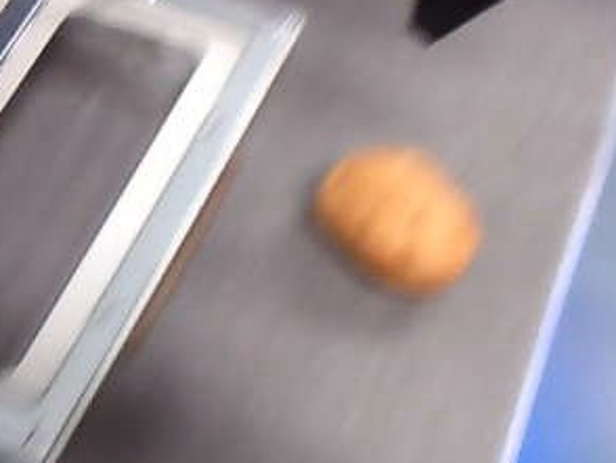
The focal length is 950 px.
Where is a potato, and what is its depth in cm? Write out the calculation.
Location: (399, 221)
Edges: (341, 160), (457, 276)
Span in pixels = sqrt((457 - 341)**2 + (276 - 160)**2) = 164 px
Physical span ~ 9.1 cm
Depth = focal length * physical span / span in pixels = 950 * 9.1 / 164 = 52.7 cm
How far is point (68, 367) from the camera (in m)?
0.459
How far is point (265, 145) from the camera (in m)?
0.557
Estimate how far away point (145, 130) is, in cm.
55.9
